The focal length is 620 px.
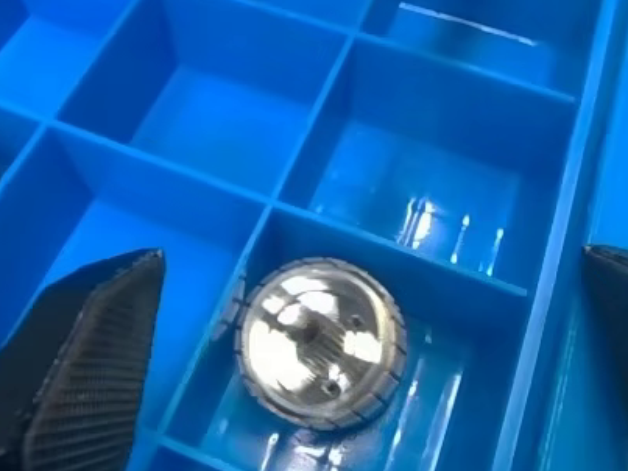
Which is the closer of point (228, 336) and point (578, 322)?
point (578, 322)

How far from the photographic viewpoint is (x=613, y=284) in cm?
9.0

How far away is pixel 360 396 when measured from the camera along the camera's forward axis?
12.3 centimetres

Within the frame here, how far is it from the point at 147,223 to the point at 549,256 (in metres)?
0.096

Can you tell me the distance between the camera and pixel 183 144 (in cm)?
16.6

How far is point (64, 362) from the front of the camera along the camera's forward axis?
0.066 m

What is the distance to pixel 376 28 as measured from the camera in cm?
16.4

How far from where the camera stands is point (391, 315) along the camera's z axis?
127 millimetres

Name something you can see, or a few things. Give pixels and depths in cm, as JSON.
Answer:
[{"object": "metal rollers", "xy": [321, 345], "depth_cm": 12.6}]

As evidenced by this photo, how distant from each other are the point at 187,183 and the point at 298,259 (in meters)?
0.030

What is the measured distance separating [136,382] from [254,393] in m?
0.041

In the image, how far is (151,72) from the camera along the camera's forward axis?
16.5cm

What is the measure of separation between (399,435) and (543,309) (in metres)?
0.049

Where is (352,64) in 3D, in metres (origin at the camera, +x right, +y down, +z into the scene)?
(0.010, -0.043, 0.152)

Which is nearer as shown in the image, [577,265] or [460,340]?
[577,265]

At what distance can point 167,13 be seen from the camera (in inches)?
6.31

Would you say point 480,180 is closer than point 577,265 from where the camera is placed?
No

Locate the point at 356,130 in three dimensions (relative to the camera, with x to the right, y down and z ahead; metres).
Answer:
(0.011, -0.029, 0.167)
